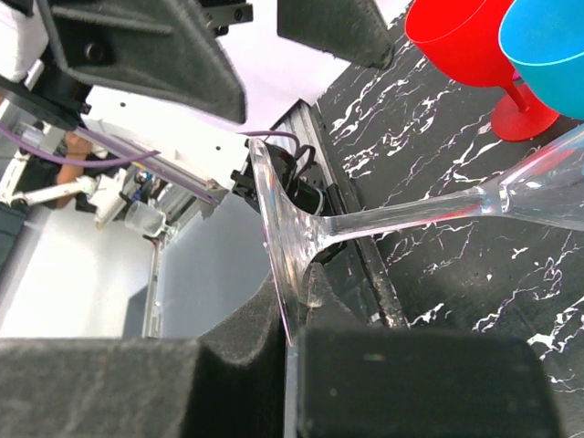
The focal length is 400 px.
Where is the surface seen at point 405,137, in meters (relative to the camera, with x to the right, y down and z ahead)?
(0.156, -0.112, 0.533)

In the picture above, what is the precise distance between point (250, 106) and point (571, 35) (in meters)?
0.60

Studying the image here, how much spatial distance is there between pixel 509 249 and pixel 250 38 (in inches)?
22.27

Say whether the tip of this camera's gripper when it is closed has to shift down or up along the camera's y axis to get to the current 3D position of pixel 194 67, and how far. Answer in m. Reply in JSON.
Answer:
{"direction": "up", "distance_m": 0.068}

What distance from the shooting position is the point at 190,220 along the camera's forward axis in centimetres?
98.7

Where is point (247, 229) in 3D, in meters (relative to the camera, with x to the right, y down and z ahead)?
(-0.081, 0.020, 0.747)

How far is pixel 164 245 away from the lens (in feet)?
3.40

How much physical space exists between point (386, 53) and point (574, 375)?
0.28m

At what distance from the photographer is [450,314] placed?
374mm

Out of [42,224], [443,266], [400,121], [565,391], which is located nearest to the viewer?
[565,391]

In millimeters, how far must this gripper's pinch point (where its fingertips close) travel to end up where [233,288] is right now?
566

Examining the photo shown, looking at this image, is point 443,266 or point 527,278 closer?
point 527,278

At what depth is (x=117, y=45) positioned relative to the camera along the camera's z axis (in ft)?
0.51

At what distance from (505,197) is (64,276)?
263.8 cm

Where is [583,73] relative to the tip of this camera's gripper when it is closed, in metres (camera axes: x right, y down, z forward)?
(0.166, -0.104, 0.067)

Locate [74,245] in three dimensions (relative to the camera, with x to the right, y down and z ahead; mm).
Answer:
(-1327, 160, 2499)

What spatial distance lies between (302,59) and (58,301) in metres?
2.15

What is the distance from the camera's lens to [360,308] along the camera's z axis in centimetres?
46.7

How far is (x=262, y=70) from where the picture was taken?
0.75m

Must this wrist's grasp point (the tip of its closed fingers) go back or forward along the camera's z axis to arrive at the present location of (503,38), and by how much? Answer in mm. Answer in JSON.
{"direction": "forward", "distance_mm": 106}

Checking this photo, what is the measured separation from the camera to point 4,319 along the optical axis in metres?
2.06

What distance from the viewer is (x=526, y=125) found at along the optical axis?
396mm

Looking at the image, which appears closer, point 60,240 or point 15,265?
point 15,265

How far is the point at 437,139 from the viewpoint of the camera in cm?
48.7

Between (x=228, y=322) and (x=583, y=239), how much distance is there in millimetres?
342

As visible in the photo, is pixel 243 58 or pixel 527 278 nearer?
pixel 527 278

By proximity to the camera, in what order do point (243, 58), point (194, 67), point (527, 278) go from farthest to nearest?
1. point (243, 58)
2. point (527, 278)
3. point (194, 67)
